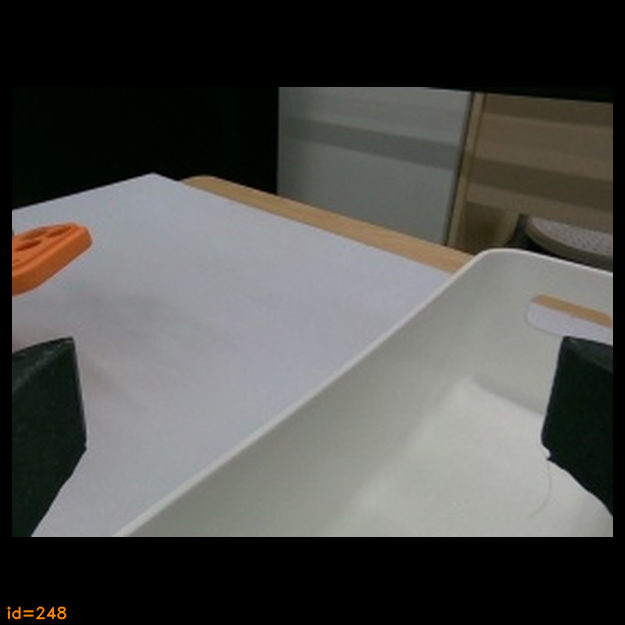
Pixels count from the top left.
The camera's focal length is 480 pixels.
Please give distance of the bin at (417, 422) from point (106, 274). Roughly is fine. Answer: 32 cm.
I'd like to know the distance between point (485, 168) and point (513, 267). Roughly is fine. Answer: 131 cm.
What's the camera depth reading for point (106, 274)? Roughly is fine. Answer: 44 cm.
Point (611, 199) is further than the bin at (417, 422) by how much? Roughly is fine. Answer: 101 cm.
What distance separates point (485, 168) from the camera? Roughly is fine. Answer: 146 cm.
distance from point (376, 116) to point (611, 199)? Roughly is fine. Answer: 71 cm.
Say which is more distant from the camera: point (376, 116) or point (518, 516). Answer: Point (376, 116).
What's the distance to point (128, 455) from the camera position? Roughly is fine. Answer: 26 cm.
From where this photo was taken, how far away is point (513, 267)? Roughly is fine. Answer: 27 cm.
